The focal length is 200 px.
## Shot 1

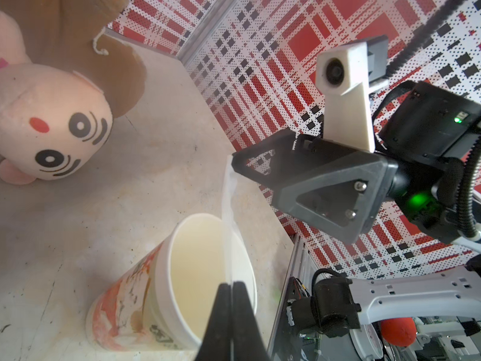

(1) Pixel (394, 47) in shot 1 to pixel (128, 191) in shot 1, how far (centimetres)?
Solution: 71.0 centimetres.
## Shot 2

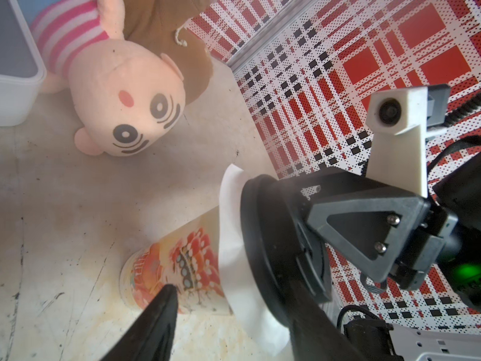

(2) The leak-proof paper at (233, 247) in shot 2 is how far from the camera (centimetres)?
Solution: 10.7 centimetres.
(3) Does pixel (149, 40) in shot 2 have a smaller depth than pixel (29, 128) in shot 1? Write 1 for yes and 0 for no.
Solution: 0
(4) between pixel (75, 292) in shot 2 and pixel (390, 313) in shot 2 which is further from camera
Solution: Pixel (390, 313) in shot 2.
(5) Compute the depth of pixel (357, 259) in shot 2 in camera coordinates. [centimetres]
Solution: 14.7 centimetres.
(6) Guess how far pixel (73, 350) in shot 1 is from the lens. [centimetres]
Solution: 18.8 centimetres.
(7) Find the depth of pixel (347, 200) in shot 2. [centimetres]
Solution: 13.9 centimetres.
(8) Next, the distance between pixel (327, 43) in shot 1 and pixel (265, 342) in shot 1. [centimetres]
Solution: 72.0 centimetres.
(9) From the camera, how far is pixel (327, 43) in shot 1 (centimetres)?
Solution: 59.8 centimetres.
